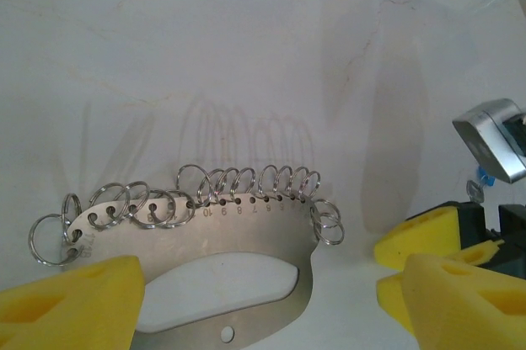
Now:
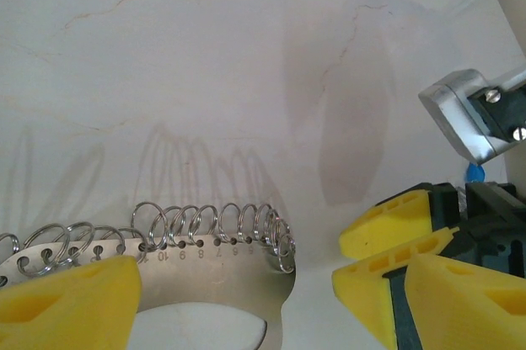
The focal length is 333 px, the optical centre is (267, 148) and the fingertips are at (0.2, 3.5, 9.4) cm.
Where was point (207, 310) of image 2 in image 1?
[247, 258]
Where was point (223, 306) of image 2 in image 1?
[261, 255]
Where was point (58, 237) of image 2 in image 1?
[119, 195]
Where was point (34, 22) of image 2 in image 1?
[91, 0]
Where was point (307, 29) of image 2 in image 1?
[334, 20]
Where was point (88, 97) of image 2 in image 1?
[138, 71]
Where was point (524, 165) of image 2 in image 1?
out of view
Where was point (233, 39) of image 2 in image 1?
[268, 24]
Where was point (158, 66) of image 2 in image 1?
[200, 45]
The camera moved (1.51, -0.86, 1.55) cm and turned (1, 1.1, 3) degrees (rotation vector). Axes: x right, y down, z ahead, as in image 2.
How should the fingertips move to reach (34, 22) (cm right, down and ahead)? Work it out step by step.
Match in image 1: (91, 0)
Lens distortion: small
Corrected for the turn = (91, 0) rotated by (-1, -1.1, -3) degrees = (77, 15)
Parallax in x = 77 − 34 = 43 px
Pixels from centre = 77 − 267 = -190 px
Depth = (focal length × move right − pixels from centre × move ahead) ÷ parallax = (333 × 1.51 − (-190) × 1.55) ÷ 43 = (502.83 − (-294.5)) ÷ 43 = 797.33 ÷ 43 = 18.5 cm
Right of the camera ≈ -13.1 cm
Down from the camera ≈ -7.1 cm
Offset = (right, down, depth) − fingertips = (-13.1, -7.1, 18.5) − (0.2, 3.5, 9.4) = (-13.3, -10.6, 9.1) cm
Would the fingertips close on that exact spot? no
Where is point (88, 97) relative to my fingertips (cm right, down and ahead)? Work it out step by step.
Match in image 1: (138, 71)
Lens distortion: small
Corrected for the turn = (138, 71) rotated by (-1, -1.1, -3) degrees = (127, 84)
Parallax in x = 127 − 88 = 39 px
Pixels from centre = 127 − 267 = -140 px
Depth = (focal length × move right − pixels from centre × move ahead) ÷ parallax = (333 × 1.51 − (-140) × 1.55) ÷ 39 = (502.83 − (-217)) ÷ 39 = 719.83 ÷ 39 = 18.5 cm
Right of the camera ≈ -10.1 cm
Down from the camera ≈ -2.9 cm
Offset = (right, down, depth) − fingertips = (-10.1, -2.9, 18.5) − (0.2, 3.5, 9.4) = (-10.3, -6.4, 9.1) cm
Would the fingertips close on that exact spot? no
